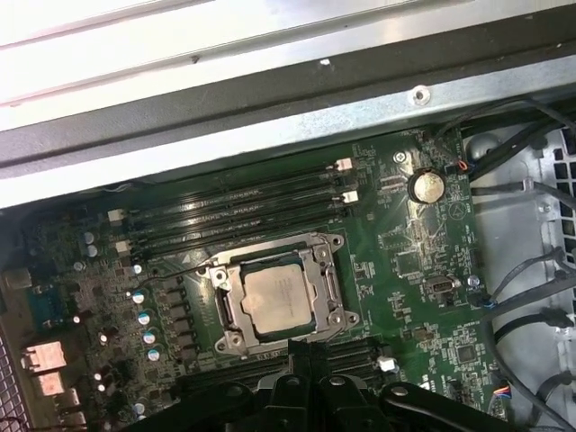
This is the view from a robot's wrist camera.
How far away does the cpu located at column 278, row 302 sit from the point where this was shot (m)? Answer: 0.242 metres
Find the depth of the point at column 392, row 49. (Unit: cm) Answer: 8.8 centimetres
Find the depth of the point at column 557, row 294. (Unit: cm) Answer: 26.2 centimetres
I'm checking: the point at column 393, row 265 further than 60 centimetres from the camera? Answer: Nope
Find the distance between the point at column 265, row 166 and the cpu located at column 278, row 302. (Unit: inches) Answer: 3.7 inches
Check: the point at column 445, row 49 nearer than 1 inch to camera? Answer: Nope
